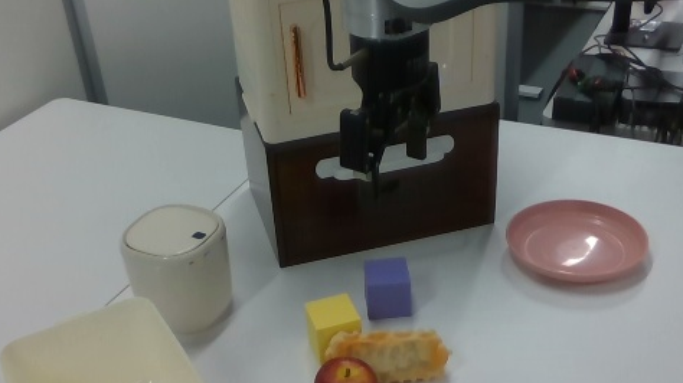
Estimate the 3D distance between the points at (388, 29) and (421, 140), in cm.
17.8
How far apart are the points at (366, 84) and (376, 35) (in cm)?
5.0
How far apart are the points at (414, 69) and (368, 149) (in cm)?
8.5
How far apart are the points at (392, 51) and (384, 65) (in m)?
0.017
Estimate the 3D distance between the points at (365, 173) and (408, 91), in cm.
9.2
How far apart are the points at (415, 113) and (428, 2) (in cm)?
25.7
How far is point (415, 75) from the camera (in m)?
0.820
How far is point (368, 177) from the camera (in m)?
0.862
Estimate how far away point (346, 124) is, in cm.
82.6
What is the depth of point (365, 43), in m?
0.810
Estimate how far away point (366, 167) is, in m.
0.838
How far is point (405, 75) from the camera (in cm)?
81.5
